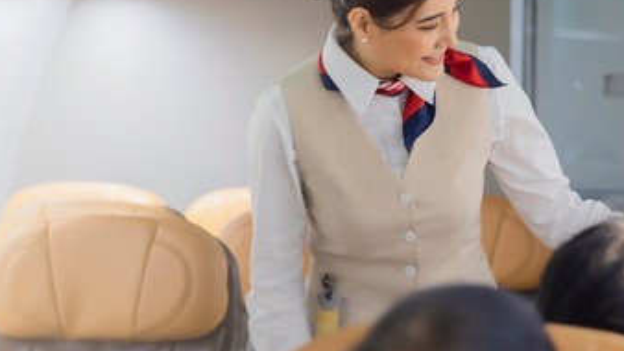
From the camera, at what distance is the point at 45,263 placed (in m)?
4.67

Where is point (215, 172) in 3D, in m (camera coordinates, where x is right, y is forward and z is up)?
(-0.55, 9.70, 0.02)

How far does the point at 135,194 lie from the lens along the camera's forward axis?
793cm

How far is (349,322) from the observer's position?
3.54 meters

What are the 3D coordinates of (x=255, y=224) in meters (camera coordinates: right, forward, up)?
(-0.11, 3.28, -0.09)

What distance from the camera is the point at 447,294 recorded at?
6.18ft

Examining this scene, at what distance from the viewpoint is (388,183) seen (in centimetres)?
345

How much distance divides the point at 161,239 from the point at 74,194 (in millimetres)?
3217

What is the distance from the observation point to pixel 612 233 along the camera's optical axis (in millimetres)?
2331

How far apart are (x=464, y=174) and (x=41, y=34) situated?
639 centimetres

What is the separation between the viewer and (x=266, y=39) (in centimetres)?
930

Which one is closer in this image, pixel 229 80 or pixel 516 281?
pixel 516 281

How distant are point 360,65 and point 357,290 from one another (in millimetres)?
470

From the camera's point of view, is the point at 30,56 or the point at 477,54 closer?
the point at 477,54

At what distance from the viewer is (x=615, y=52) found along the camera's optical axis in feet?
29.8

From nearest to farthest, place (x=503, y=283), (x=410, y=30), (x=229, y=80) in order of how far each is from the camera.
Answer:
(x=410, y=30)
(x=503, y=283)
(x=229, y=80)

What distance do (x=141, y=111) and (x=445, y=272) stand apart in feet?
21.0

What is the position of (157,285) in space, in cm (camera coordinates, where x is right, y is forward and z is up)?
(-42, 465, -30)

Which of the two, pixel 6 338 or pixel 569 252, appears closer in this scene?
pixel 569 252

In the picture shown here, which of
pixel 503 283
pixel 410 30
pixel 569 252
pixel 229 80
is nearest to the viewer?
pixel 569 252

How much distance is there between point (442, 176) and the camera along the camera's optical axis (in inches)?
136

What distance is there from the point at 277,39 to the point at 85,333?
4687 mm

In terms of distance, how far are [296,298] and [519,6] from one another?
5.58 m
